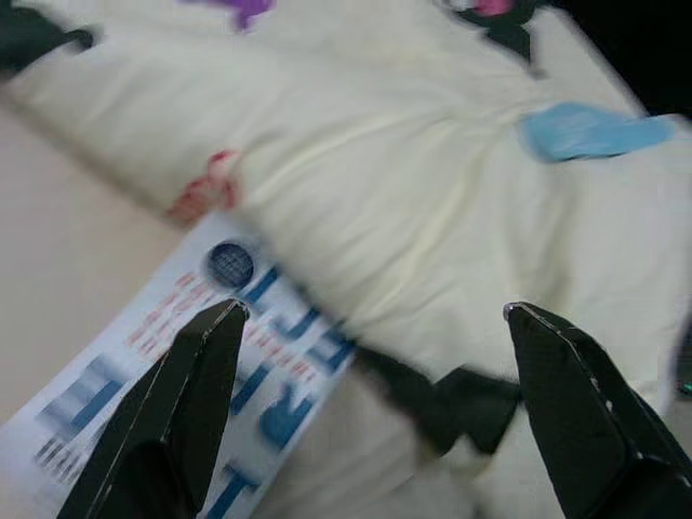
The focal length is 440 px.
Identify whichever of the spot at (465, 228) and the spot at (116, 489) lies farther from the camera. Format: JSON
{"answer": "spot at (465, 228)"}

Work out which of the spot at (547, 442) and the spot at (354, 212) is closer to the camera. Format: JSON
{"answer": "spot at (547, 442)"}

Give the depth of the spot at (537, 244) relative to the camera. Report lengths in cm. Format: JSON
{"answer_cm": 26.8}

